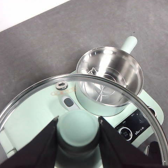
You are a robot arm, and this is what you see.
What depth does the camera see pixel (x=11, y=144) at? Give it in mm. 342 mm.
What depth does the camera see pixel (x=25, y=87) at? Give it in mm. 488 mm.
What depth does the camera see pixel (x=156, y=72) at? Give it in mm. 556 mm.
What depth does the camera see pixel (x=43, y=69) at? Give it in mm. 521 mm.
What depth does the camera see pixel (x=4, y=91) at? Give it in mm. 475 mm.
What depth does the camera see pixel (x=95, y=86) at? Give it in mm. 376 mm.
